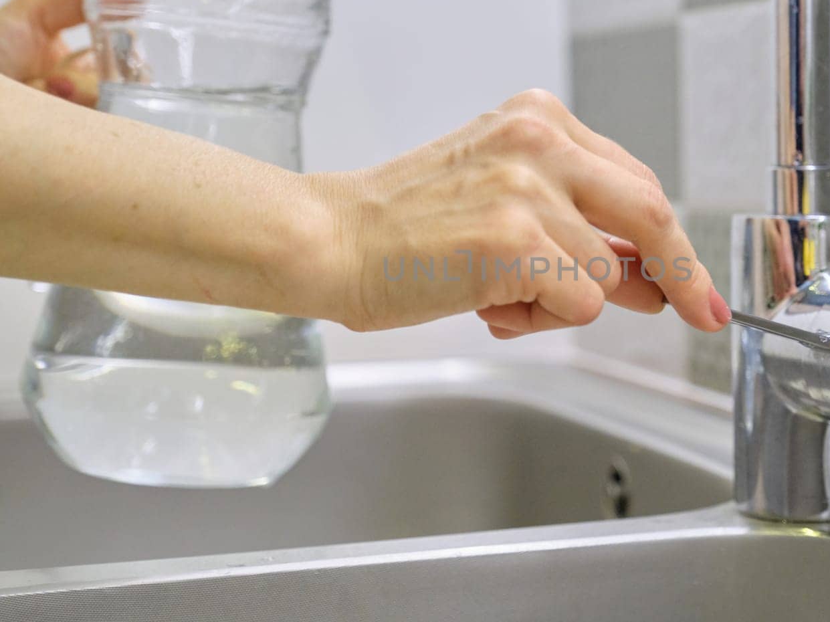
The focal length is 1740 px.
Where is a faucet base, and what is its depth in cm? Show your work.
Pixel: (768, 417)
Opposite edges: (788, 217), (800, 522)
Span in the image = sqrt((800 - 788)**2 + (522 - 217)**2) = 305 px
True span ~ 12.0 cm
Distance from the camera = focal length * true span / span in the image = 1740 * 12.0 / 305 = 68.5 cm
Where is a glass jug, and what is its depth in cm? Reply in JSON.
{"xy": [181, 349], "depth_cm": 70.3}
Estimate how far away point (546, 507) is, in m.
0.92
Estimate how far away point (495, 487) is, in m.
0.95
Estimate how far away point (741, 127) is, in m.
0.91
